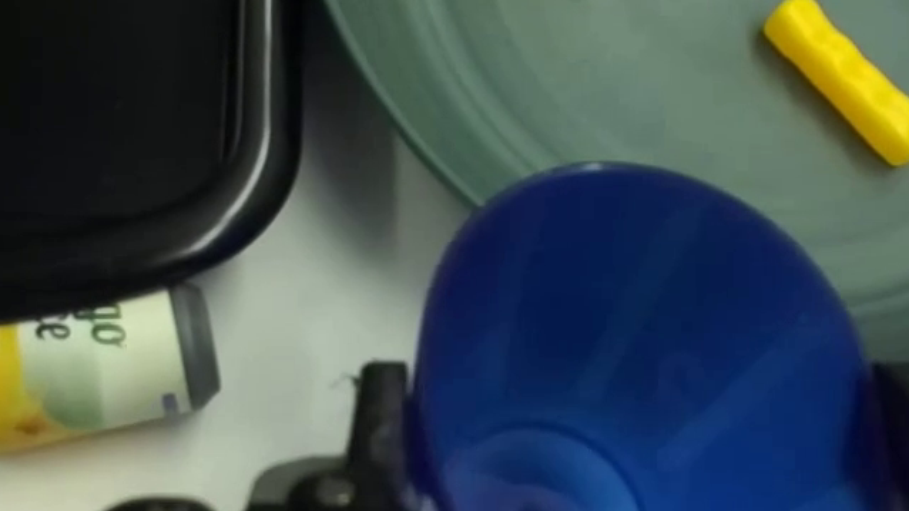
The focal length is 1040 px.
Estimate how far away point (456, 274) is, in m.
0.17
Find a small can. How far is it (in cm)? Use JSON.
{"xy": [74, 375], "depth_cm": 20.3}
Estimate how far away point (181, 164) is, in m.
0.25
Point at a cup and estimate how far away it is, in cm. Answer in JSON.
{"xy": [658, 333], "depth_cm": 18.4}
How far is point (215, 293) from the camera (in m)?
0.24
